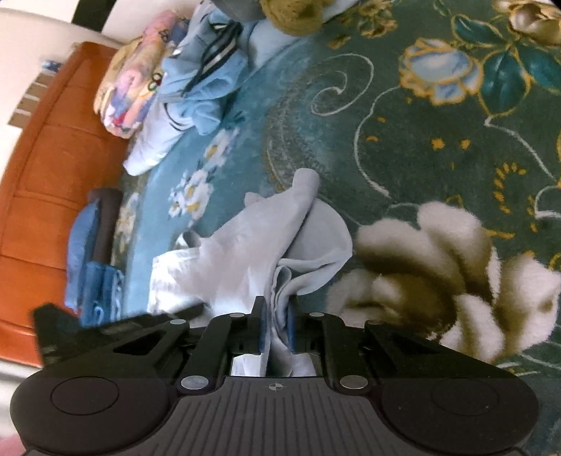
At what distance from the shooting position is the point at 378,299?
156 mm

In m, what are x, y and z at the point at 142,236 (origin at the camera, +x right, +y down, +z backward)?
(-0.330, 0.019, -0.583)

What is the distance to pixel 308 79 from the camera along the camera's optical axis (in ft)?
0.888

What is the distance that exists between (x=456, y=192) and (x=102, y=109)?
134.8 cm

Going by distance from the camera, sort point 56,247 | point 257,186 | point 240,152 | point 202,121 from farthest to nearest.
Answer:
point 56,247 → point 202,121 → point 240,152 → point 257,186

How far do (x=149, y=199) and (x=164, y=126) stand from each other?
203 millimetres

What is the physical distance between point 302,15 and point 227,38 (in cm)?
13.9

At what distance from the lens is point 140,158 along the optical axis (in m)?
0.600

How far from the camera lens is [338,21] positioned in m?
0.259

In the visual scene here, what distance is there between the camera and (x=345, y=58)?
23.5 centimetres

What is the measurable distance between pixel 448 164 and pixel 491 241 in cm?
5.6

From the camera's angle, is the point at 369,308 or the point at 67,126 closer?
the point at 369,308

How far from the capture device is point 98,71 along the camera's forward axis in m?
1.071

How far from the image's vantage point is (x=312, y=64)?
10.76 inches

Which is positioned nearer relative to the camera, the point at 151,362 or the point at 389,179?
the point at 151,362

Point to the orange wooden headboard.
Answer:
[38, 197]

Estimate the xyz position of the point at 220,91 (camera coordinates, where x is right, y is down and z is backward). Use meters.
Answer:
(-0.088, -0.202, -0.352)

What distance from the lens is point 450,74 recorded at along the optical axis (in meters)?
0.147
